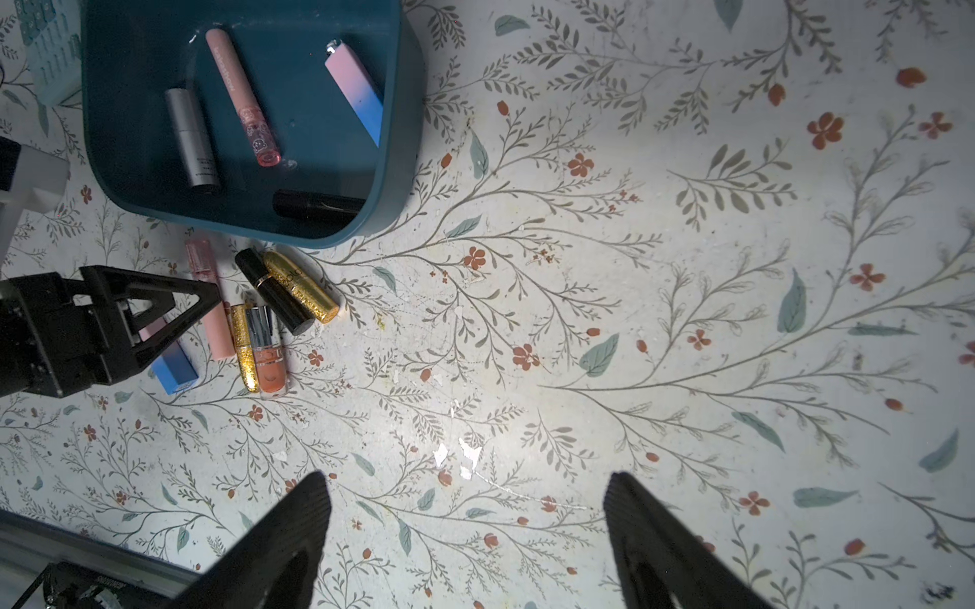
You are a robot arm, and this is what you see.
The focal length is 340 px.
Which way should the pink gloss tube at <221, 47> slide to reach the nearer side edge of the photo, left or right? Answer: left
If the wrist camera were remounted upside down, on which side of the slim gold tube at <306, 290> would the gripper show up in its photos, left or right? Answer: left
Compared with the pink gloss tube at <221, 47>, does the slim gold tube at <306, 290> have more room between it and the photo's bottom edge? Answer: no
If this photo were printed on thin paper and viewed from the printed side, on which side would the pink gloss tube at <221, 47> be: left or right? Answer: left
